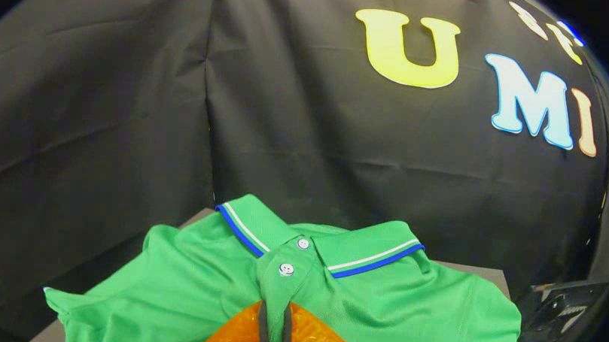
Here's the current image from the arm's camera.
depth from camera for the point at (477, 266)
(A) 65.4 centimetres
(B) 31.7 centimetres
A
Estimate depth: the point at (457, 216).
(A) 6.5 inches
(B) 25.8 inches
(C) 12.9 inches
B
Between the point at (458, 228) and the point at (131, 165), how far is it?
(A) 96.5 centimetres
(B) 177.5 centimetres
A
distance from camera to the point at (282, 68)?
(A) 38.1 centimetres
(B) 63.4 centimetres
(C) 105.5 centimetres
B
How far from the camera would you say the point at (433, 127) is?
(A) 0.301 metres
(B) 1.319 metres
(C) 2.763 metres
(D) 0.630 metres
D
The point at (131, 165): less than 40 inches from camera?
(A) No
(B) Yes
B
